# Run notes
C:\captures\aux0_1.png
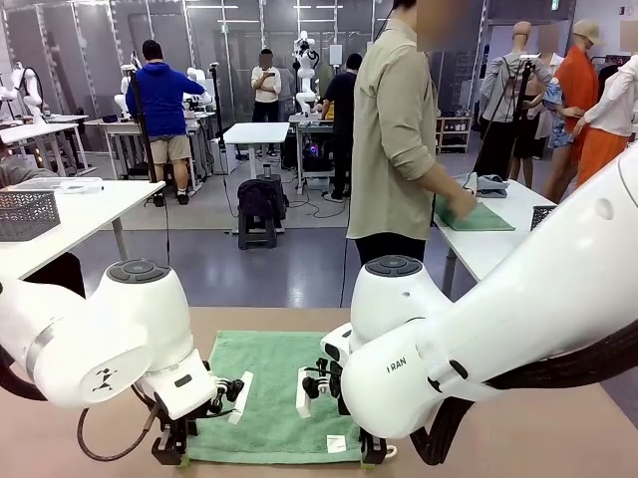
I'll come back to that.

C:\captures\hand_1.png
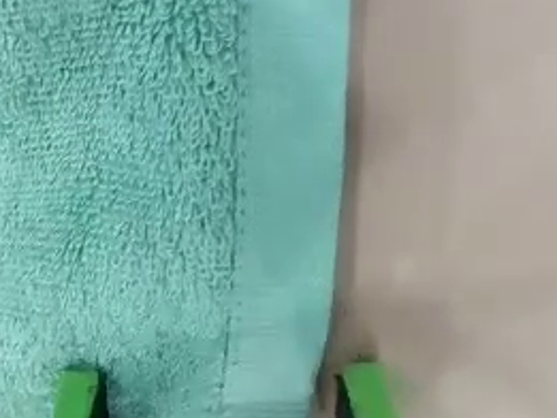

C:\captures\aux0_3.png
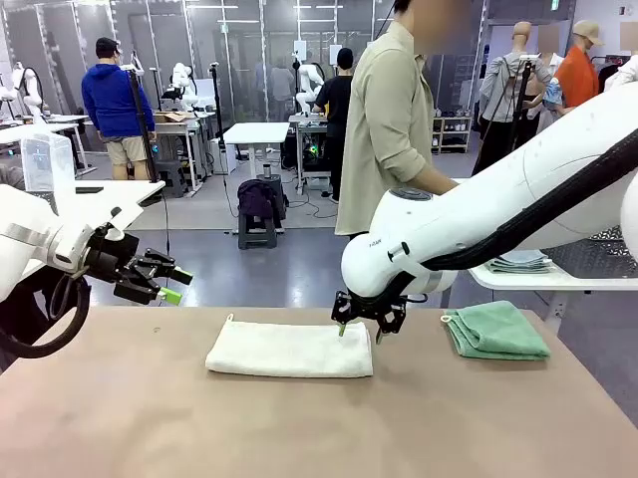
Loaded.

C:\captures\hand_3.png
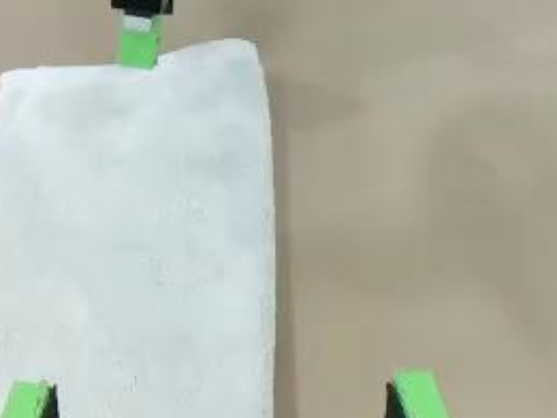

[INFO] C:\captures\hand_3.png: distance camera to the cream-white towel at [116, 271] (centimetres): 42
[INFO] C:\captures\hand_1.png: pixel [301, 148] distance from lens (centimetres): 13
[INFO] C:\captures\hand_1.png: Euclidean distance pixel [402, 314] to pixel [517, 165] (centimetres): 4
